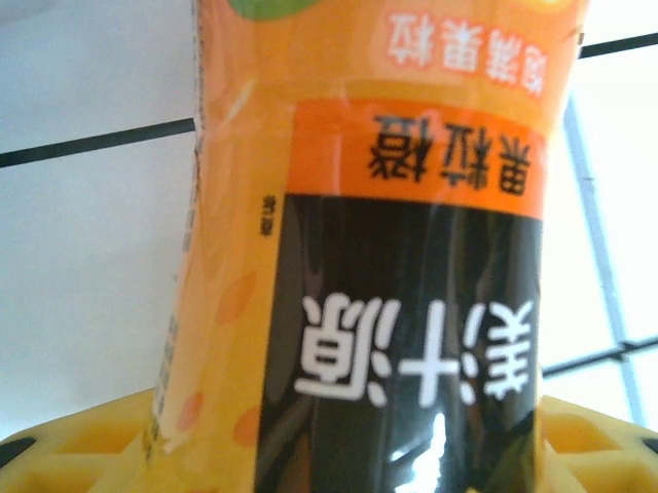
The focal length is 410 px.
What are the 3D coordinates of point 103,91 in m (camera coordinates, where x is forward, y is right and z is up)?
(0.118, -0.065, 0.046)

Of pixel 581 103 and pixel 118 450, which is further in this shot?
pixel 581 103

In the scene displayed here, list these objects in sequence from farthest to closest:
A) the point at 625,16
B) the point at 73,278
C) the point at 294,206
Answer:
the point at 625,16 > the point at 73,278 > the point at 294,206

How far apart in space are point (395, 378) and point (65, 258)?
107 millimetres

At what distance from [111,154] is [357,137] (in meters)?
0.093

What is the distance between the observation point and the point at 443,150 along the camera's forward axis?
0.054 meters

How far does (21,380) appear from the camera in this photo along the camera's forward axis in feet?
0.372

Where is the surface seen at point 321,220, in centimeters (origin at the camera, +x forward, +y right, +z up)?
(5.3, -0.1, 0.4)

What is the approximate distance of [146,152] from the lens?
0.118 meters

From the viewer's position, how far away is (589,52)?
5.29 inches

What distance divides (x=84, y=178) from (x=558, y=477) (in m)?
0.130

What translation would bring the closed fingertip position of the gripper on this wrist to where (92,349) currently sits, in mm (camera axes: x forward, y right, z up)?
(22, -69, 5)

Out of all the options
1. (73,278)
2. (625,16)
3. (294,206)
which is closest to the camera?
(294,206)

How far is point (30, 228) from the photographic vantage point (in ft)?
0.376

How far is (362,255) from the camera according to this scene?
5.1 cm

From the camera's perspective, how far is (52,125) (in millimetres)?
116

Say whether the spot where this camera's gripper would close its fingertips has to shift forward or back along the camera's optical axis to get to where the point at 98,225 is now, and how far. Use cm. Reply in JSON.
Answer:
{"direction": "forward", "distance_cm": 2.3}

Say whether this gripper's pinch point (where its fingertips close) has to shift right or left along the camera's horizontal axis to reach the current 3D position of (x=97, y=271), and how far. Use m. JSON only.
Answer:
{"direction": "left", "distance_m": 0.068}

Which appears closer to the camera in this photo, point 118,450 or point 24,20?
point 118,450

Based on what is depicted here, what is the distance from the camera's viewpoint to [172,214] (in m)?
0.119

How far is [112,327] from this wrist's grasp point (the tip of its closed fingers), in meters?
0.068

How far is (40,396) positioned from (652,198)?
0.658 ft

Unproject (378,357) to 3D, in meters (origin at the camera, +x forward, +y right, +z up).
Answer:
(0.049, 0.006, -0.013)

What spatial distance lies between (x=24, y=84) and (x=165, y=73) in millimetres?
39

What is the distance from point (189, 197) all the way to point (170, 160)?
0.041 ft

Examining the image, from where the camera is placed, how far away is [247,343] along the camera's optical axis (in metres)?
0.052

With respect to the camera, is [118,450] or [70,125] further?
[70,125]
